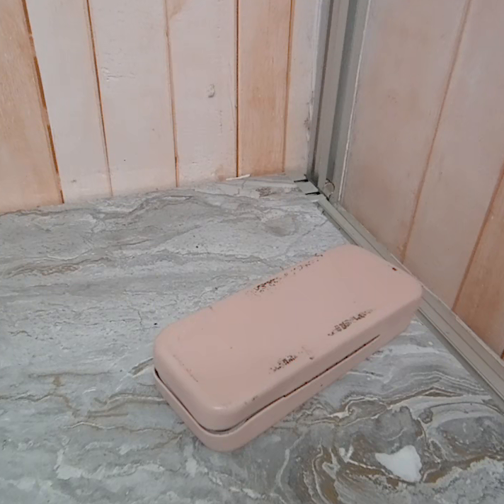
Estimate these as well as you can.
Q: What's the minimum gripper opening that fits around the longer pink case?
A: 7.3 cm
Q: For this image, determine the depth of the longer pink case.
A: 26.9 cm
